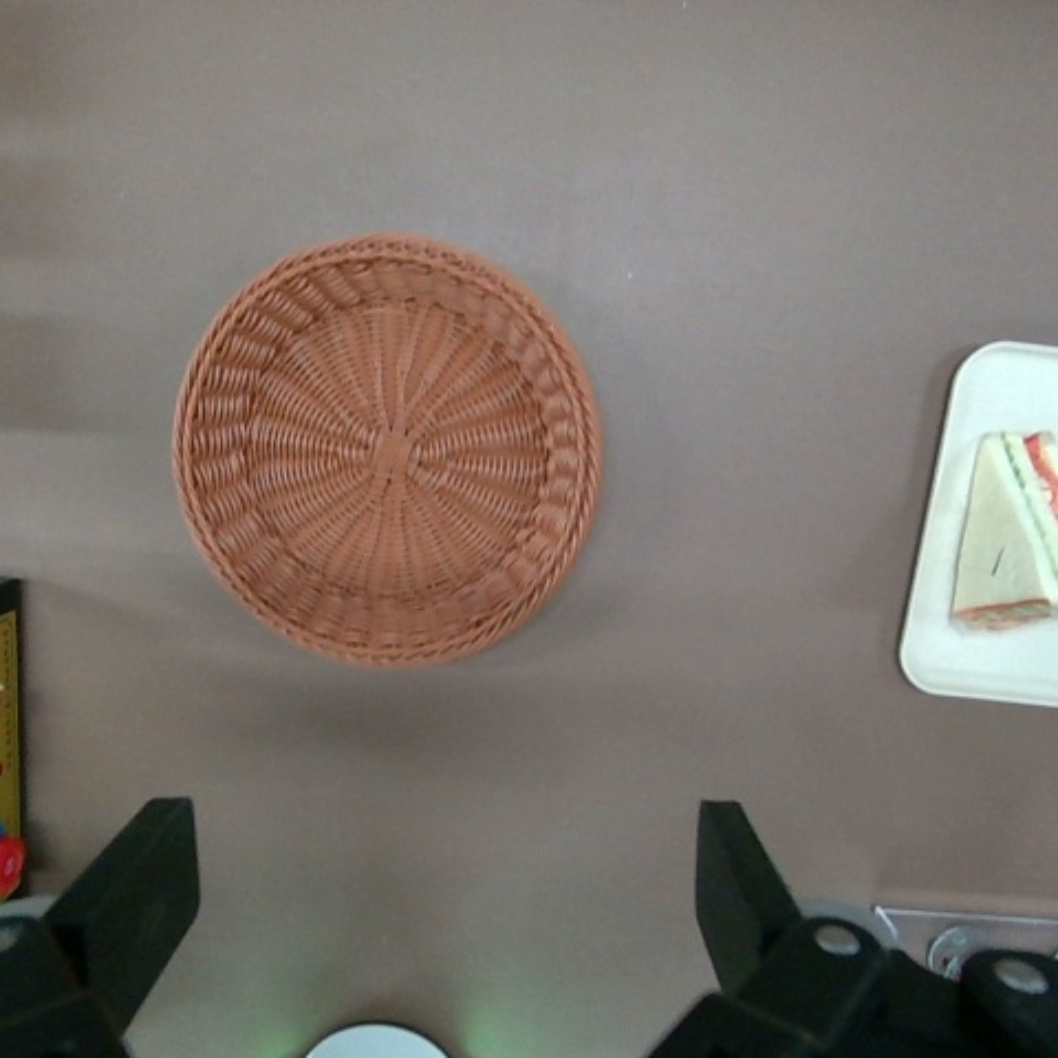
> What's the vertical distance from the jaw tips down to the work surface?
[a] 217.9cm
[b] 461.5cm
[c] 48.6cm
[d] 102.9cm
[c] 48.6cm
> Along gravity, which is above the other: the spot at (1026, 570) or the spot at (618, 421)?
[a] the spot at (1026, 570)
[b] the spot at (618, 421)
[a] the spot at (1026, 570)
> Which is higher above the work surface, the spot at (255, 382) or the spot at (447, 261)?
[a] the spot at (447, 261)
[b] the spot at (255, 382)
[a] the spot at (447, 261)
